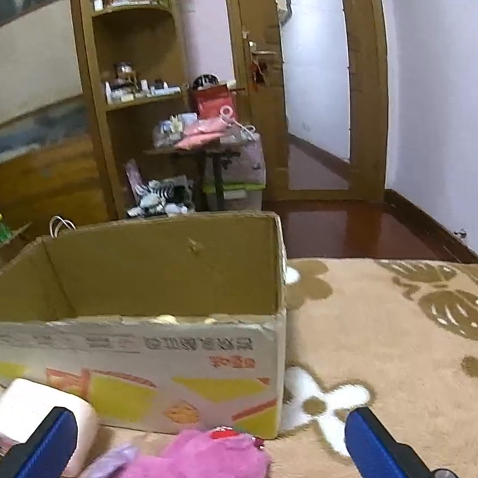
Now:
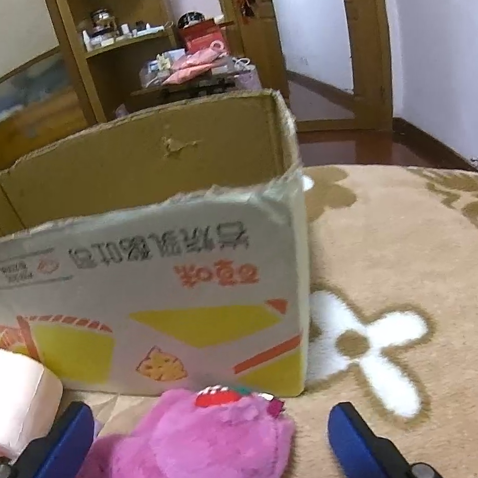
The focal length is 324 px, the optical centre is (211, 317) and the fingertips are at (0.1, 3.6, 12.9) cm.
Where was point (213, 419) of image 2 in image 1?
[222, 445]
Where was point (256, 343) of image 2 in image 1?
[249, 402]
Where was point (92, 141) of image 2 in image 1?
[132, 231]
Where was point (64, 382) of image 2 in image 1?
[102, 419]
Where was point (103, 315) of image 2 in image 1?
[153, 377]
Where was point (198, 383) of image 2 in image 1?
[206, 425]
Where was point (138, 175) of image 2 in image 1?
[164, 263]
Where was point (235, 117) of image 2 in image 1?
[245, 232]
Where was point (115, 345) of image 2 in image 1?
[155, 396]
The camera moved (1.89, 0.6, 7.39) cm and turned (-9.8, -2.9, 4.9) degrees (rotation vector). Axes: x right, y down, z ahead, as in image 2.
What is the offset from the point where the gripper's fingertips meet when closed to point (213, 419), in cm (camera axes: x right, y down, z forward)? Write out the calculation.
In image 1: (222, 445)
Lens distortion: too large to triangulate
Depth by eye ~ 10.4 cm
Right of the camera = (x - centre x) * depth / focal length = (213 - 211) * 10.4 / 324 = 0.1 cm
Down from the camera = (y - centre y) * depth / focal length = (419 - 317) * 10.4 / 324 = 3.3 cm
Offset = (right, down, depth) - fingertips = (0.1, 3.3, 10.4) - (0.1, 3.6, 12.9) = (0.0, -0.3, -2.5) cm
Between the fingers? yes
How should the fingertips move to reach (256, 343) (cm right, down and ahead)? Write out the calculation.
In image 1: (249, 402)
Lens distortion: too large to triangulate
Depth by eye ~ 12.0 cm
Right of the camera = (x - centre x) * depth / focal length = (256 - 211) * 12.0 / 324 = 1.7 cm
Down from the camera = (y - centre y) * depth / focal length = (343 - 317) * 12.0 / 324 = 1.0 cm
Offset = (right, down, depth) - fingertips = (1.7, 1.0, 12.0) - (0.1, 3.6, 12.9) = (1.6, -2.6, -0.9) cm
Between the fingers? no
